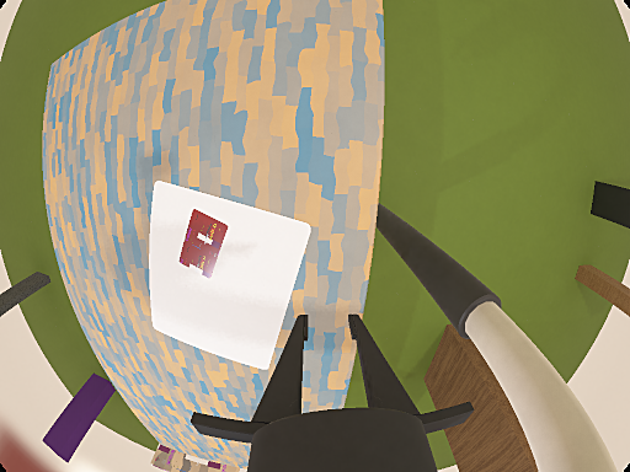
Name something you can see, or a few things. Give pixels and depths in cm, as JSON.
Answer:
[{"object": "card", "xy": [202, 243], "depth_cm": 29.8}]

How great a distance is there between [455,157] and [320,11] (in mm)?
1067

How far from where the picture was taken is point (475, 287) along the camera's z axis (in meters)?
0.328

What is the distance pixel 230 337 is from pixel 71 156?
0.435 metres

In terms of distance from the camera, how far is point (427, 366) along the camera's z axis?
1427 mm

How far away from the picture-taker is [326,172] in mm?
271

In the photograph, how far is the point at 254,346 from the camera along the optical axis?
1.149ft

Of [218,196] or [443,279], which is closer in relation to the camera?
[218,196]

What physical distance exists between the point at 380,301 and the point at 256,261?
1092 millimetres

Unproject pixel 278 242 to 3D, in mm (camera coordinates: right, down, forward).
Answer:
(-45, 8, 297)

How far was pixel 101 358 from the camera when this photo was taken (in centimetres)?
40.5

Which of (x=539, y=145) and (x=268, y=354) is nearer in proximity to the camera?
(x=268, y=354)

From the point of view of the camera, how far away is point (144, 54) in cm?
21.6

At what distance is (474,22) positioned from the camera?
0.756 meters

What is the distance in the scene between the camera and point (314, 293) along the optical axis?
1.044 feet

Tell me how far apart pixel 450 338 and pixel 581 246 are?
4.996 ft

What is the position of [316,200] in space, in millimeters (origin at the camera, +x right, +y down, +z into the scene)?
(2, -41, 281)
